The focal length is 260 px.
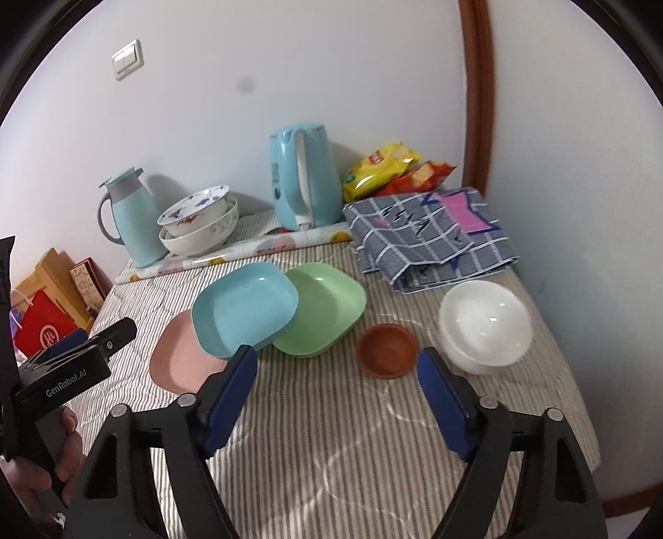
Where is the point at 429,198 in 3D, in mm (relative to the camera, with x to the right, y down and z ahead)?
(159, -149, 409)

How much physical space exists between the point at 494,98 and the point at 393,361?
0.613 meters

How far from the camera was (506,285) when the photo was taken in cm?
35.8

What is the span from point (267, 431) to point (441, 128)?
0.695 metres

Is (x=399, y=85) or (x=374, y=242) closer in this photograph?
(x=374, y=242)

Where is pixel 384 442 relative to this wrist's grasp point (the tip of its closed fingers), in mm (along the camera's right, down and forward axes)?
(48, 132, 100)

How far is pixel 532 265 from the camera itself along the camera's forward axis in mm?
449

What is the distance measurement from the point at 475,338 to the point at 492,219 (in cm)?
24.0

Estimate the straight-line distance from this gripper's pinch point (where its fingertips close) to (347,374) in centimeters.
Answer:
17.8

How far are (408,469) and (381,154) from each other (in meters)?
0.552

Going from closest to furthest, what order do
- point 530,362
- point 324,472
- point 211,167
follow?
1. point 324,472
2. point 530,362
3. point 211,167

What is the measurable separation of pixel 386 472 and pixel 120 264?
0.929 metres

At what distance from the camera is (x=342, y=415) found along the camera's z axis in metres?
0.255

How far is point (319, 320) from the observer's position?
352 mm

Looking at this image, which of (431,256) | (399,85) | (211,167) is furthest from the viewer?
(211,167)

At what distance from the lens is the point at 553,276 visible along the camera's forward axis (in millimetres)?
382

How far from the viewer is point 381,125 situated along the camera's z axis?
500mm

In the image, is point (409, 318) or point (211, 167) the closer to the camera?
point (409, 318)

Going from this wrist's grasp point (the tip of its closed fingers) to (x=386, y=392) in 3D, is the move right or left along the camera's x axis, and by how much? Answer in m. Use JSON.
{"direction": "right", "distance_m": 0.055}

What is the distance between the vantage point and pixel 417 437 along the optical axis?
22.7 centimetres

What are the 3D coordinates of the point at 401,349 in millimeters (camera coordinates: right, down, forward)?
(76, 79, 291)

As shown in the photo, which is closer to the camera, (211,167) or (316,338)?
(316,338)

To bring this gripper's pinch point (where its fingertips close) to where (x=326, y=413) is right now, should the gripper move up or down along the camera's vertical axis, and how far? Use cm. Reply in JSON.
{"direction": "down", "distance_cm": 11.0}

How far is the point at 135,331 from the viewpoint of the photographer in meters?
0.152

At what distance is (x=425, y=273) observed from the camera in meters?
0.377

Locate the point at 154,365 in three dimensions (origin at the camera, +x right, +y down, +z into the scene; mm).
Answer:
(-272, 121, 292)
